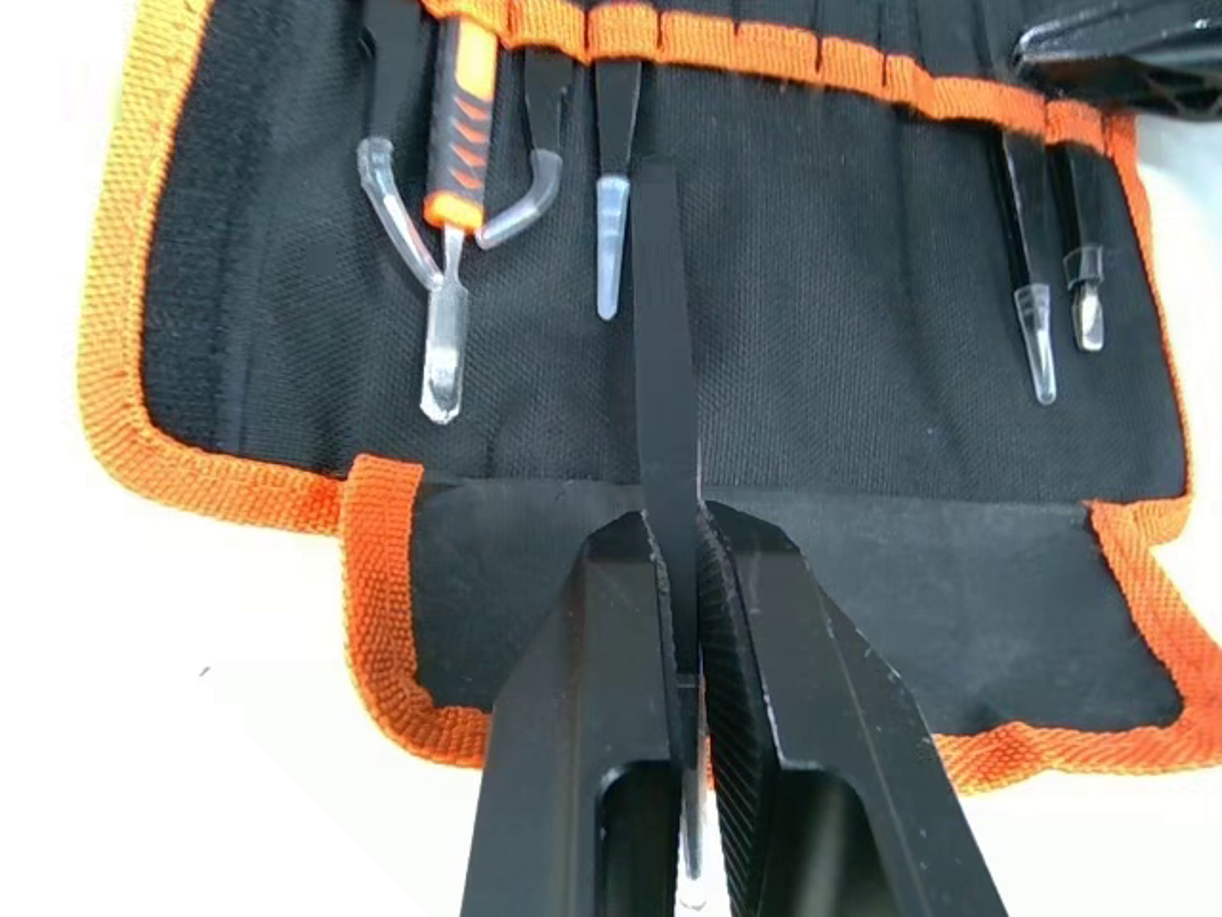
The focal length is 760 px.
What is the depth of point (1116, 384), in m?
0.164
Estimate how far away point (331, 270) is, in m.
0.127
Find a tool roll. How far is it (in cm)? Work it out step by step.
Location: (978, 520)
Edge pixels: (81, 395), (1177, 395)
Span in pixels = 1177 − 81 = 1096 px
Physical span ≈ 21.5 cm
Distance from the camera = focal length × physical span / span in pixels = 760 × 21.5 / 1096 = 14.9 cm
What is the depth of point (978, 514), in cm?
14.5
